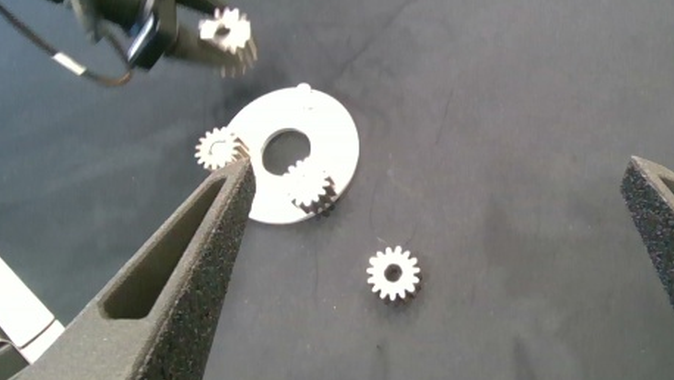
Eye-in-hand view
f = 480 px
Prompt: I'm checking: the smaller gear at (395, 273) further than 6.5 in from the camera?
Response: Yep

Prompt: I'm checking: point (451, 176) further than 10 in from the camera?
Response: Yep

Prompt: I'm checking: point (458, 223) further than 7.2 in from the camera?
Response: Yep

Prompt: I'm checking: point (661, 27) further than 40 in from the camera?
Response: Nope

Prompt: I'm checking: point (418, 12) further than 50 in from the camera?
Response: Nope

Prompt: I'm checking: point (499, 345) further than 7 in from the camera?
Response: Yep

